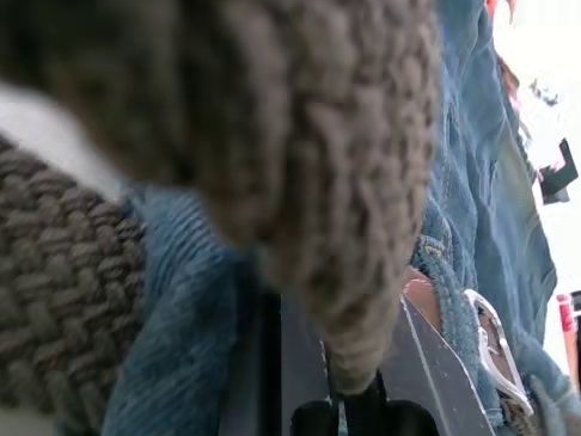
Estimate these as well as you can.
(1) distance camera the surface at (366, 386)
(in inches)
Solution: around 2.5 inches
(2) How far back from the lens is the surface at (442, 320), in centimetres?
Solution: around 11.4 centimetres
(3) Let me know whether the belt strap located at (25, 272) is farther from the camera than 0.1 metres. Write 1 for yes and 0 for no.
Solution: 0
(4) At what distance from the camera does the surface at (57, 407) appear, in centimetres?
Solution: around 7.0 centimetres
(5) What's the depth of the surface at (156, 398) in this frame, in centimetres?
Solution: around 6.3 centimetres
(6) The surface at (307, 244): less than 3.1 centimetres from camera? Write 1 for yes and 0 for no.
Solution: 0
